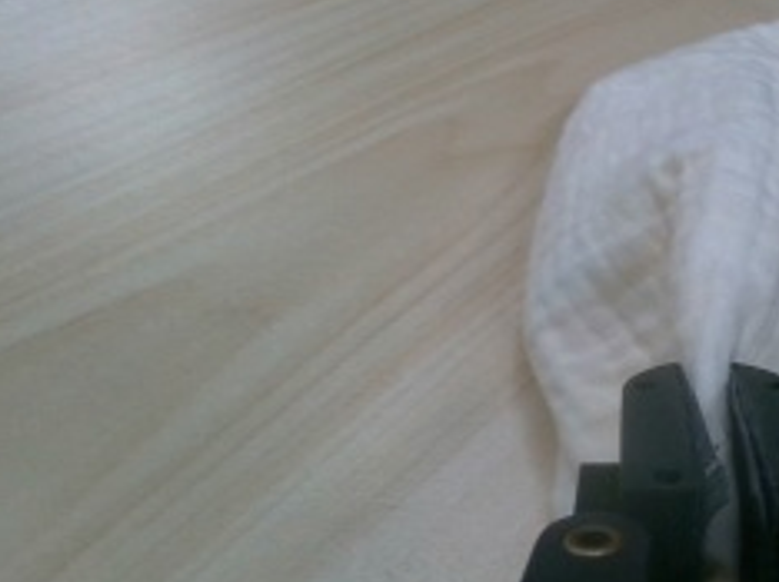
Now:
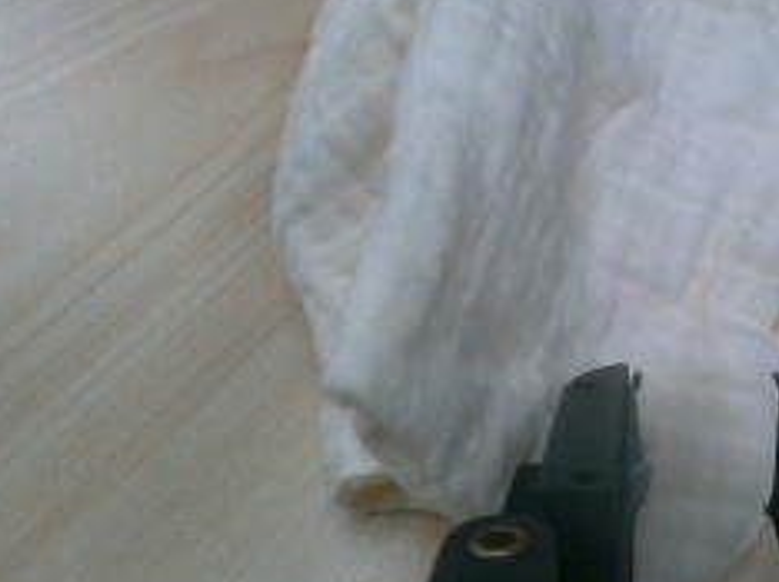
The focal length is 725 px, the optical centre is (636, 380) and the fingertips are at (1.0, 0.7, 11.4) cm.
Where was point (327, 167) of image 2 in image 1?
[583, 291]
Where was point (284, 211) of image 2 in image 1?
[539, 319]
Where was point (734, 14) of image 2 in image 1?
out of view
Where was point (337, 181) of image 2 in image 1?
[590, 303]
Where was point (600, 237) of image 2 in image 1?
out of view
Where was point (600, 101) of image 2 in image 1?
out of view
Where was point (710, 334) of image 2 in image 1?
out of view
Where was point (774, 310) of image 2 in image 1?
out of view
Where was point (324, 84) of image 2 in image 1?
[585, 217]
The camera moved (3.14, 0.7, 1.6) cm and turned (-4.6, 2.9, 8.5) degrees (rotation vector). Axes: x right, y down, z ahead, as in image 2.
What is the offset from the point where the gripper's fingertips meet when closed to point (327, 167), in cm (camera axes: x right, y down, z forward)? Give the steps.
Match in image 1: (583, 291)
Lens distortion: small
Corrected for the turn = (583, 291) rotated by (4.6, -2.9, -8.5) degrees = (528, 243)
Disparity in x = 528 - 327 = 201 px
Pixels from centre = 528 - 636 = -108 px
Depth = (focal length * move right - pixels from centre * move ahead) / disparity = (725 * 3.14 - (-108) * 1.6) / 201 = (2276.5 - (-172.8)) / 201 = 2449.3 / 201 = 12.2 cm
Right of the camera = (x - centre x) * depth / focal length = (327 - 636) * 12.2 / 725 = -5.2 cm
Down from the camera = (y - centre y) * depth / focal length = (167 - 380) * 12.2 / 725 = -3.6 cm
Offset = (right, down, depth) - fingertips = (-5.2, -3.6, 12.2) - (1.0, 0.7, 11.4) = (-6.2, -4.3, 0.8) cm
Is that point where the fingertips would close? no
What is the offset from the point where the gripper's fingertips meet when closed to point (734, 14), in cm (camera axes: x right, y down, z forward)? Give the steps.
Match in image 1: out of view, so can't triangulate
Depth: about 18.2 cm
Right of the camera = (x - centre x) * depth / focal length = (734 - 636) * 18.2 / 725 = 2.5 cm
Down from the camera = (y - centre y) * depth / focal length = (14 - 380) * 18.2 / 725 = -9.2 cm
Offset = (right, down, depth) - fingertips = (2.5, -9.2, 18.2) - (1.0, 0.7, 11.4) = (1.5, -9.9, 6.8) cm
Is that point where the fingertips would close? no
